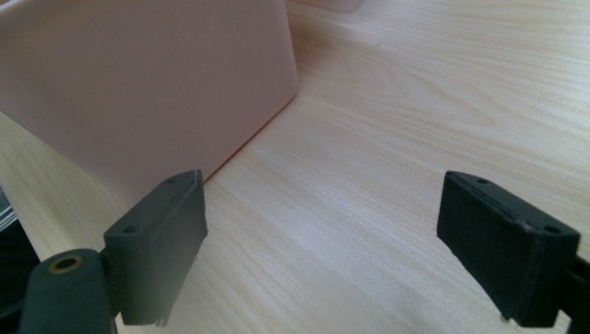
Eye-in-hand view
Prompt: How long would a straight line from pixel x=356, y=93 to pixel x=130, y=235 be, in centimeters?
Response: 19 centimetres

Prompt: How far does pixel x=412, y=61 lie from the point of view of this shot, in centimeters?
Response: 23 centimetres

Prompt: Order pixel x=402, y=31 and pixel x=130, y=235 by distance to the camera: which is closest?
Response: Pixel x=130, y=235

